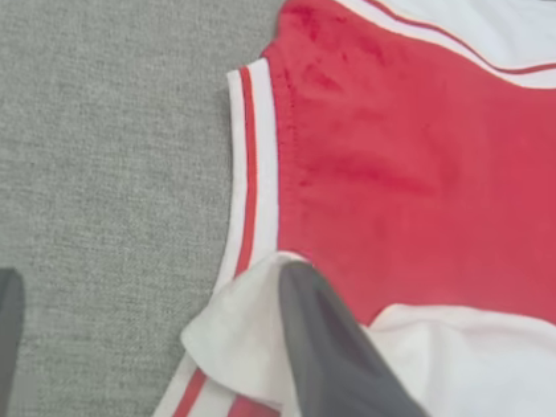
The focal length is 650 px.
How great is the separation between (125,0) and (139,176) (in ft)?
0.304

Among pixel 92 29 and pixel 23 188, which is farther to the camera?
pixel 92 29

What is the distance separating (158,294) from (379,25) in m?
0.162

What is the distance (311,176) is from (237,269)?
48 mm

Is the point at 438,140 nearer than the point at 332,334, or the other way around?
the point at 332,334

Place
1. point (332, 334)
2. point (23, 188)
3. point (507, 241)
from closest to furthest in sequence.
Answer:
1. point (332, 334)
2. point (23, 188)
3. point (507, 241)

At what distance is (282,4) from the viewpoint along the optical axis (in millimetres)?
286

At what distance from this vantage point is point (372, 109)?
9.93 inches

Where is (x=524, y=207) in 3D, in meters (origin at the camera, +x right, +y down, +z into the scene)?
(0.089, 0.000, 0.252)

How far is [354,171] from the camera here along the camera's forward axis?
0.762 ft

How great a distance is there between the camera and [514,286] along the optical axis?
9.02 inches

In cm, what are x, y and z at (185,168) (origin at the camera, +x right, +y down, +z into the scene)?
(-3.1, -1.4, 21.9)

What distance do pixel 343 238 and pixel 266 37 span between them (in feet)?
0.337

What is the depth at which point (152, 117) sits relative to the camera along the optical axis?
227 millimetres

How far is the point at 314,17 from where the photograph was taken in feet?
0.924

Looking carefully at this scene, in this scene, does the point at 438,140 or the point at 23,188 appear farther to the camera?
the point at 438,140

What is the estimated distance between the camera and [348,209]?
22.6 cm

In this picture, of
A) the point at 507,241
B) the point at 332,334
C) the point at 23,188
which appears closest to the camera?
the point at 332,334

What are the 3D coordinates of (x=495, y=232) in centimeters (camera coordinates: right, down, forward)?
(7.5, 0.8, 23.9)

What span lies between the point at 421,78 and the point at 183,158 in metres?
0.109

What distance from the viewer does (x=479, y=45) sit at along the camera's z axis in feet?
1.027

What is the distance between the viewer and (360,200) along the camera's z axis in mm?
229

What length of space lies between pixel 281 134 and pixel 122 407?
0.111m
